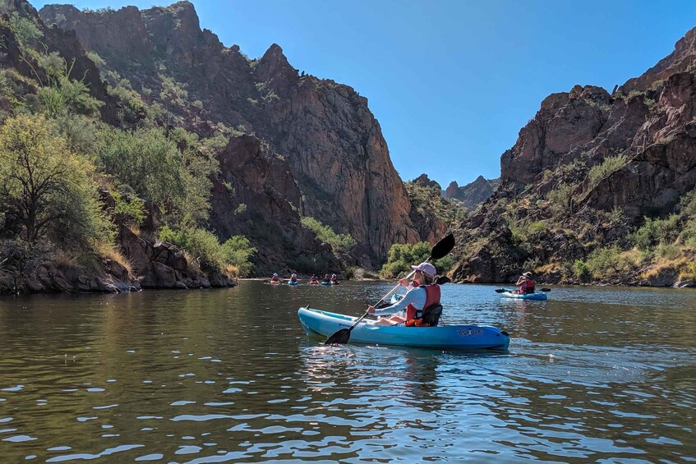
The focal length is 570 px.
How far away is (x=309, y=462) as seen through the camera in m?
6.01

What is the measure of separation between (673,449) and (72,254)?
32.9 meters

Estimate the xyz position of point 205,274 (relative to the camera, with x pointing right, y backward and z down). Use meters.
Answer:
(-12.29, -48.75, 3.67)

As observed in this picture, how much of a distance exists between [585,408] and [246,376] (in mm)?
5788

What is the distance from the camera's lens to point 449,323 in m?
21.8

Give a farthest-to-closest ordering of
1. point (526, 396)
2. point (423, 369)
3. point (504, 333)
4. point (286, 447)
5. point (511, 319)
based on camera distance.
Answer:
point (511, 319) → point (504, 333) → point (423, 369) → point (526, 396) → point (286, 447)

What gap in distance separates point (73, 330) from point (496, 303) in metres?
25.8

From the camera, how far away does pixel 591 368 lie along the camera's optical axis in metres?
11.8

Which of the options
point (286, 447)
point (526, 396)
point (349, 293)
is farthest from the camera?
point (349, 293)

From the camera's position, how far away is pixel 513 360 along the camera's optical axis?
41.8ft

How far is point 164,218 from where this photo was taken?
53969mm

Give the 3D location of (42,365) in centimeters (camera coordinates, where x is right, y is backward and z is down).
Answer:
(-588, -1091, 256)

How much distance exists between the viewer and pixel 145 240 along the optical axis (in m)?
42.2

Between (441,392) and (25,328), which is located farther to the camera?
(25,328)

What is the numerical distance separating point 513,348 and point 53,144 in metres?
29.6

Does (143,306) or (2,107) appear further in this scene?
(2,107)

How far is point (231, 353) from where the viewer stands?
13.1m

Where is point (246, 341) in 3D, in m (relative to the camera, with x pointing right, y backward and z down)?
(-2.72, -15.14, 2.92)

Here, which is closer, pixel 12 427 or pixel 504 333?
pixel 12 427

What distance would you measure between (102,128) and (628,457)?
73828 mm

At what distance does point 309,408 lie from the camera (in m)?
8.26

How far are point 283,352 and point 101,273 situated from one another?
24349 mm

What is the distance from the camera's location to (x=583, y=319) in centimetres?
2314
